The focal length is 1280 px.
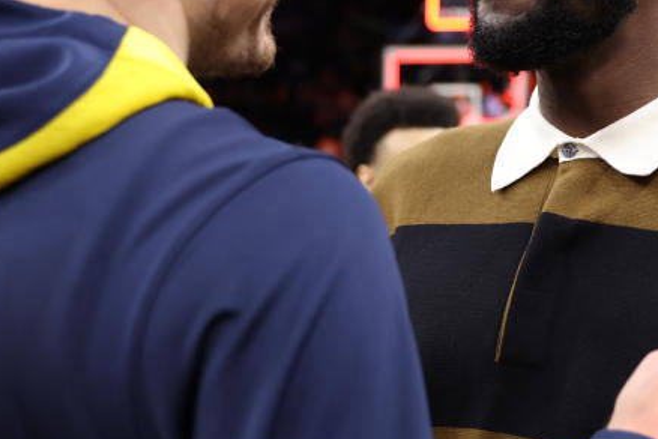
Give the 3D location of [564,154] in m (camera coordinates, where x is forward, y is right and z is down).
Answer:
(1.71, 0.32, -0.09)

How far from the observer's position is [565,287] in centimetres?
159

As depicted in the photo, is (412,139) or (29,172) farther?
(412,139)

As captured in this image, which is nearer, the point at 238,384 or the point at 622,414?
the point at 238,384

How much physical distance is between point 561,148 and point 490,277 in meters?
0.21

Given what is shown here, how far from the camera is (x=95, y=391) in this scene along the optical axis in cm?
89

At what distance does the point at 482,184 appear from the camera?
1.81 metres

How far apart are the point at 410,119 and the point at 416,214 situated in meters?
2.82

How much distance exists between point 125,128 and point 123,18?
6.7 inches

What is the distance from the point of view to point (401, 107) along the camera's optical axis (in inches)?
184

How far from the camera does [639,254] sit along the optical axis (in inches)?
61.7

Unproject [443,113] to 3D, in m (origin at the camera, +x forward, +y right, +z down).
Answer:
(4.69, 0.42, -0.39)

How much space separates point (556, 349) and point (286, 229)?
30.0 inches

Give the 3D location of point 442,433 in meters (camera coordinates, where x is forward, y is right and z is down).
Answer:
(1.63, 0.14, 0.27)

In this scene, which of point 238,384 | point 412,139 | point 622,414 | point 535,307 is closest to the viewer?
point 238,384

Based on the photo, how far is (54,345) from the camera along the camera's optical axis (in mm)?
893

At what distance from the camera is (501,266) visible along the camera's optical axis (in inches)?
65.9

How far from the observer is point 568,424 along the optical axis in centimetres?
152

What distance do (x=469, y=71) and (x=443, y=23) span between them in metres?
2.35

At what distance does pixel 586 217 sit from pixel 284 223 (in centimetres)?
81

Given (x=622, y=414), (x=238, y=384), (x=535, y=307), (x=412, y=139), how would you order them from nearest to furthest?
(x=238, y=384), (x=622, y=414), (x=535, y=307), (x=412, y=139)

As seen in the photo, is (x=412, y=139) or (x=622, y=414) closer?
(x=622, y=414)

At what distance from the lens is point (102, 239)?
35.5 inches
